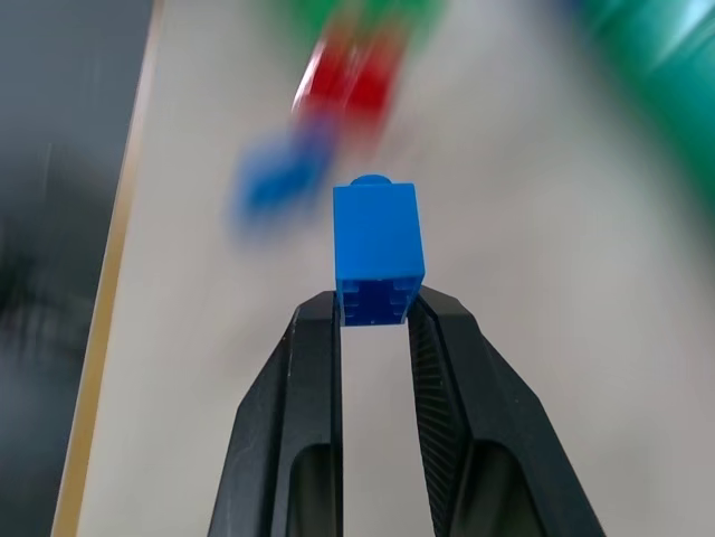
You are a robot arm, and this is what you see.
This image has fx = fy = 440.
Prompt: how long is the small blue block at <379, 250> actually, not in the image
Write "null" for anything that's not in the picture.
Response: approx. 3.4 cm

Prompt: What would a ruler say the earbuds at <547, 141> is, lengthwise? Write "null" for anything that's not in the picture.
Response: null

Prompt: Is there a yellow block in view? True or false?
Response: false

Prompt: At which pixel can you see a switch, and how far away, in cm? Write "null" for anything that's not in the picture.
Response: null

